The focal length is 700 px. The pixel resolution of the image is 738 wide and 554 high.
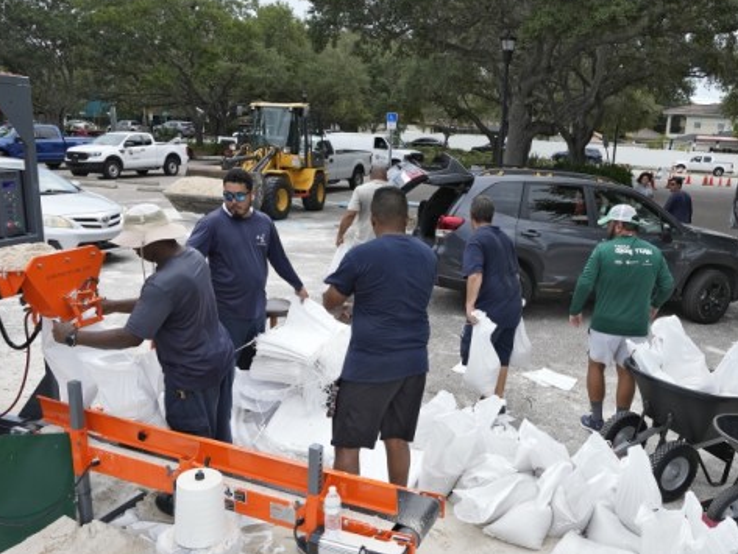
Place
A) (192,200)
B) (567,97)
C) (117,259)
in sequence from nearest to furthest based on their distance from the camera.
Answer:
(117,259)
(192,200)
(567,97)

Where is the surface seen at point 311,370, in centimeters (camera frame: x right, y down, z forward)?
(-38, 62, 457)

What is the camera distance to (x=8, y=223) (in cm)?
347

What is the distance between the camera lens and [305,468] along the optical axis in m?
2.84

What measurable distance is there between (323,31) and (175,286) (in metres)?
16.6

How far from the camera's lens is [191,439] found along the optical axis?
3060 mm

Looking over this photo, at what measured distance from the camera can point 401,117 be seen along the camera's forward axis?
4310cm

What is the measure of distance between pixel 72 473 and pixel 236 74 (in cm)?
3168

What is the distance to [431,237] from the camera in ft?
28.0

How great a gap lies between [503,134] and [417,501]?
14994mm

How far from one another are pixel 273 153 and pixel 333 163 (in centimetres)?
557

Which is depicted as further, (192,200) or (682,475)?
(192,200)

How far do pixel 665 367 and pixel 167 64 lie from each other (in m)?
31.8

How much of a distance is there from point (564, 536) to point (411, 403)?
1.14m

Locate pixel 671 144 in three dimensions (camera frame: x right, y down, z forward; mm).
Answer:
(28273, -12321, 65920)

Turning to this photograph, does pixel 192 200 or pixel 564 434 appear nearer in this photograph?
pixel 564 434

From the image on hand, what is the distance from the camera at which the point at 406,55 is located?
20115 mm

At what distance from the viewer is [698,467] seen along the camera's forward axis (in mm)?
4528

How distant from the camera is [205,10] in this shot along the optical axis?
31984 mm

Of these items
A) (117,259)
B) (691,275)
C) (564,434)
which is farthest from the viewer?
(117,259)

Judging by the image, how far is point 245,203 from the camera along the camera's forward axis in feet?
15.7

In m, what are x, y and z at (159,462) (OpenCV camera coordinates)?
(-0.93, 0.83, 3.07)

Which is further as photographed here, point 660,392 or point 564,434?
point 564,434
